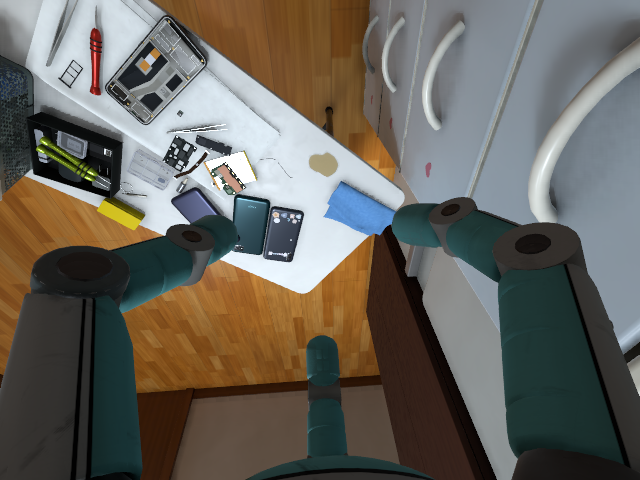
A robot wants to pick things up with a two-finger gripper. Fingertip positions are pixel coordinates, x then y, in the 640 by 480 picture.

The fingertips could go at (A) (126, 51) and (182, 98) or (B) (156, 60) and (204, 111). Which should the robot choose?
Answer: A

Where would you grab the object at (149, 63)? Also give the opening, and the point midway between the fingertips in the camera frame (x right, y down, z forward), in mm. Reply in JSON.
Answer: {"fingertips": [[126, 50], [183, 97]], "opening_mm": 90, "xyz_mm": [-256, -258, 437]}

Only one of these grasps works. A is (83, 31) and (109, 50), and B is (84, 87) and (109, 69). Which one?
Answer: A

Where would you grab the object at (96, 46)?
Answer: [[85, 48], [111, 60]]

